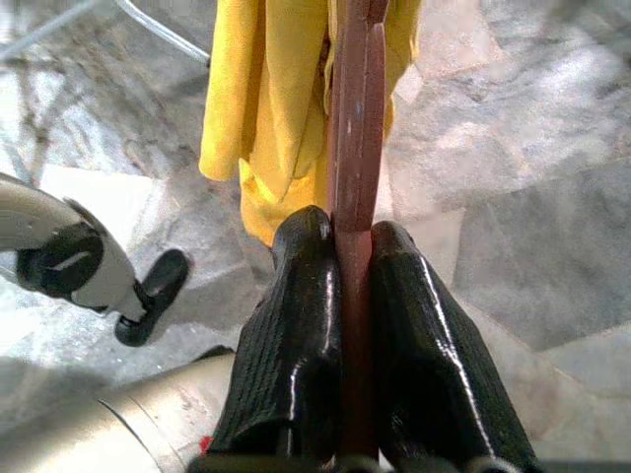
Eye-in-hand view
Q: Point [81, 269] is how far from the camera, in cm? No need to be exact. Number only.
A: 40
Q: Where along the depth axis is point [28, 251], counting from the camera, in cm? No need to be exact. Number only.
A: 35
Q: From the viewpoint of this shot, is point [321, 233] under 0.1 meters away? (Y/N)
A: Y
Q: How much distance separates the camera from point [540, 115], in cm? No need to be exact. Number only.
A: 84
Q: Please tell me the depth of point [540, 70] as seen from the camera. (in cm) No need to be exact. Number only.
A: 88
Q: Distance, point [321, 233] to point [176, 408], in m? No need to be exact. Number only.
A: 0.18
